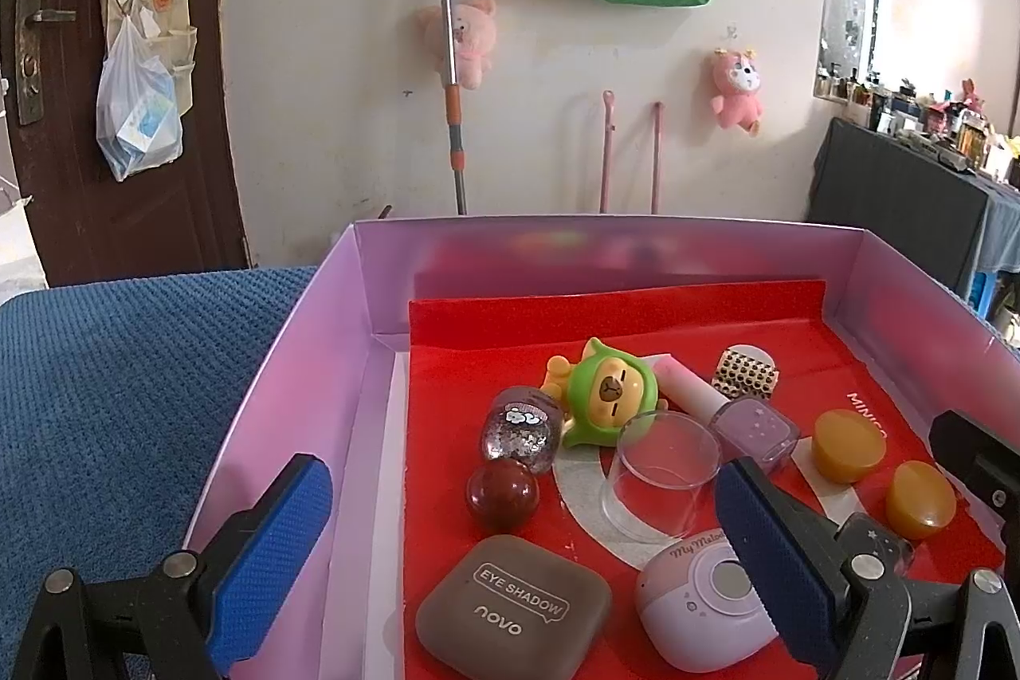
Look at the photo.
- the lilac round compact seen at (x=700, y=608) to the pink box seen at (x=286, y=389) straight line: 5.7 in.
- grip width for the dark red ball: 1.0 in.
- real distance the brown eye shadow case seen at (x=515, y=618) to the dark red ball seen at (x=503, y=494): 1.8 in.
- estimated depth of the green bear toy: 7.4 in.
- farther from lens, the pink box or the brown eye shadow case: The pink box.
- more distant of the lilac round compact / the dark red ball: The dark red ball.
